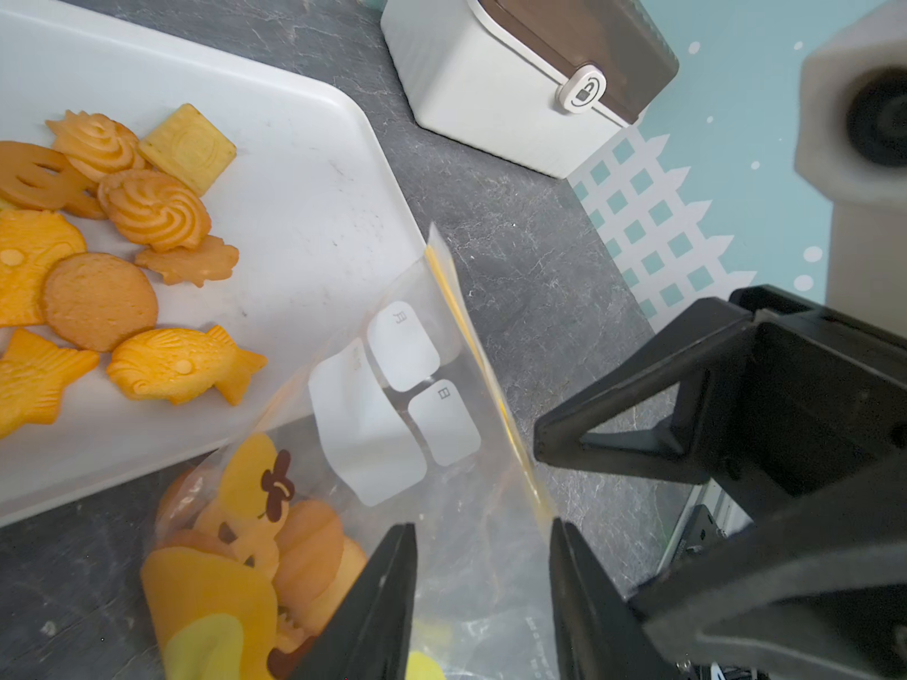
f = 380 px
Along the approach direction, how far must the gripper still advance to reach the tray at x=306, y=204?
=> 0.238 m
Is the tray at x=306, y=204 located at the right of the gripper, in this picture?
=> nope
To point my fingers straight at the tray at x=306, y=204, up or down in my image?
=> up
